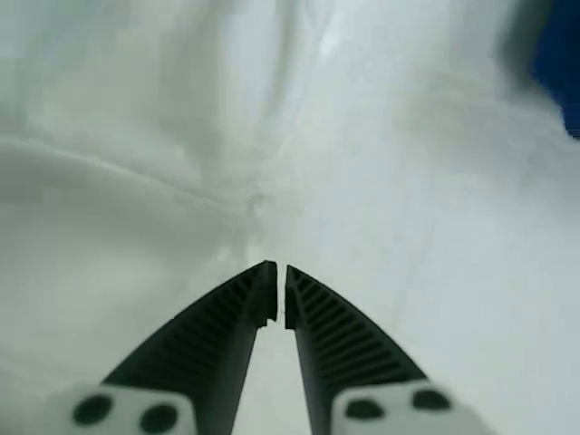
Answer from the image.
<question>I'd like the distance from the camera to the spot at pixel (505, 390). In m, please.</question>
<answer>0.158 m</answer>
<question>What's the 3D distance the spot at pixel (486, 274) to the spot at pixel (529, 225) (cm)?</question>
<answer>2.2 cm</answer>
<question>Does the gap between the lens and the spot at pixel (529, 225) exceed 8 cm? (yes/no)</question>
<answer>yes</answer>
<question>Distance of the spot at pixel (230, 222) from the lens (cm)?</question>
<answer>13.7 cm</answer>
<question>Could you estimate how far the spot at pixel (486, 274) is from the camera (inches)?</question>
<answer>5.7 in</answer>
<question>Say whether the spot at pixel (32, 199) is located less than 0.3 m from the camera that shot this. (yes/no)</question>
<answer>yes</answer>
